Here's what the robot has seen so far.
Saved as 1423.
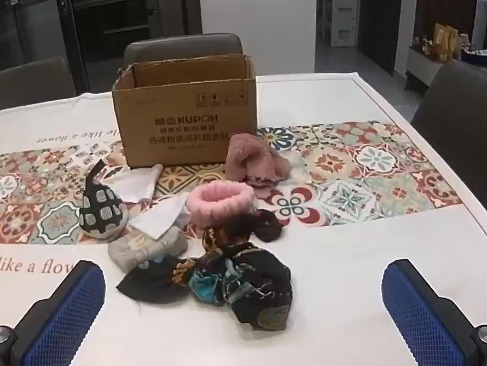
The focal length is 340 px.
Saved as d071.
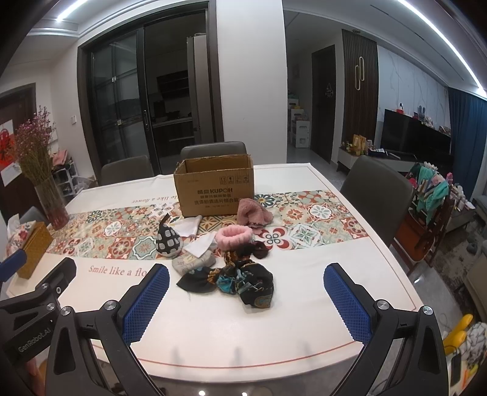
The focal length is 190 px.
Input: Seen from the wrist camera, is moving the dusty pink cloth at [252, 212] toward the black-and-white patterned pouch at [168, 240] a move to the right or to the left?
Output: left
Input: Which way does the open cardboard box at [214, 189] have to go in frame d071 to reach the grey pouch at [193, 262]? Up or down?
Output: down
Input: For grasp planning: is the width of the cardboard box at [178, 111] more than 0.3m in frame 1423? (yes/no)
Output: no
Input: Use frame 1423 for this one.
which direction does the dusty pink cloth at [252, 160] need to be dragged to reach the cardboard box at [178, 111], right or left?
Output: left
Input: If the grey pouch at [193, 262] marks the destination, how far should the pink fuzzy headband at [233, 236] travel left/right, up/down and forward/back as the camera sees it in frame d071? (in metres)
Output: 0.092m left, 0.058m down, 0.028m back
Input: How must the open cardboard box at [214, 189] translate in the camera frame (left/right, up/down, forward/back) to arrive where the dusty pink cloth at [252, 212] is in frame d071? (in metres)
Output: 0.108m right, 0.066m down, 0.003m back
